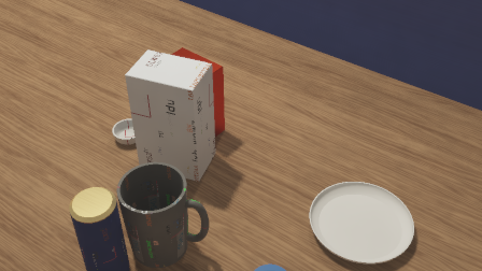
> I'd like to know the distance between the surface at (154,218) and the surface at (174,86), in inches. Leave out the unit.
7
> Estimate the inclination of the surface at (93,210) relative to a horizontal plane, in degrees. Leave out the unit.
0
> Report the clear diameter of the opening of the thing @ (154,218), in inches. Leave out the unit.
3
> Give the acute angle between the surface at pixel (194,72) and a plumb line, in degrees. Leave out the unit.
90
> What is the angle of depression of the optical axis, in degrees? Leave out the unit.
42
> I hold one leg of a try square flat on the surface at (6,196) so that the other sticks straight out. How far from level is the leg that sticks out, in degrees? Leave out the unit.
90
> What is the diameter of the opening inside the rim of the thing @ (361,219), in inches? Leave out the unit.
5
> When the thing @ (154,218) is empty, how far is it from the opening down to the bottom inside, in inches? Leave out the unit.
4
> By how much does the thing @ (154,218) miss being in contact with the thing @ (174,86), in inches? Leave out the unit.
3
